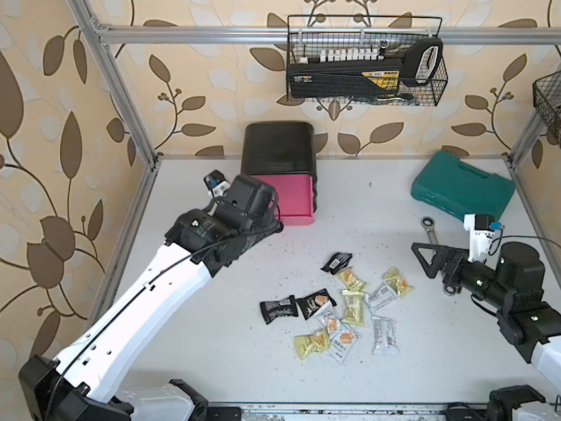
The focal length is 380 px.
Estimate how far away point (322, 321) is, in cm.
87.5
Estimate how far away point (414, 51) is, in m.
0.849
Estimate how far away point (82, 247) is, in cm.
92.7
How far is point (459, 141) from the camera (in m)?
1.221
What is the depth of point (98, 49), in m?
0.950
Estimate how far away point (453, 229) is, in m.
1.053
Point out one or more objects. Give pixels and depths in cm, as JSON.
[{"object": "green plastic tool case", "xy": [453, 186], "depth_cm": 108.9}, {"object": "black yellow tool box", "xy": [391, 76], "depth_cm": 83.3}, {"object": "black drawer cabinet", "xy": [270, 148], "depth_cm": 107.3}, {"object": "white cookie packet", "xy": [385, 343], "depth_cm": 84.6}, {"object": "yellow cookie packet", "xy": [305, 344], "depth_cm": 83.7}]
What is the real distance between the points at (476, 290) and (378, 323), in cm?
27.0
